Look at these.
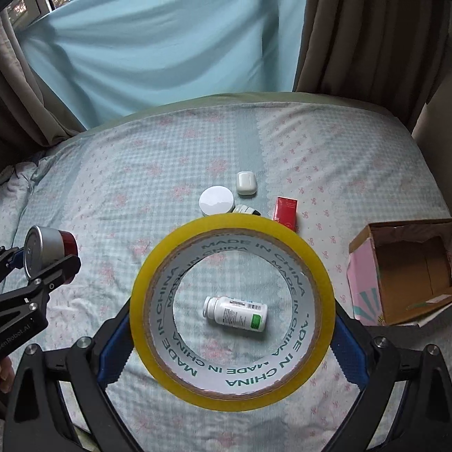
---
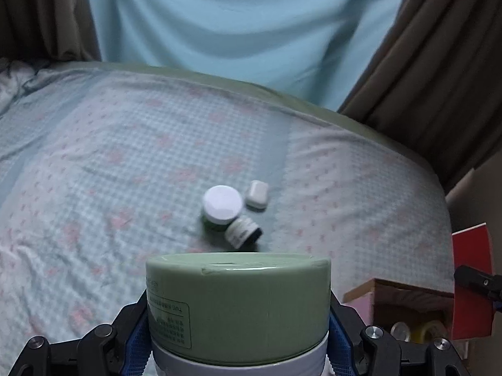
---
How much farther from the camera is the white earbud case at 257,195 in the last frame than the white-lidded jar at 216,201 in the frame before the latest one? 8 cm
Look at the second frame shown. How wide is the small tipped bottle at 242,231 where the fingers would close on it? 6 cm
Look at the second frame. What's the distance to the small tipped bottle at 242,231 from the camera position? 42 cm
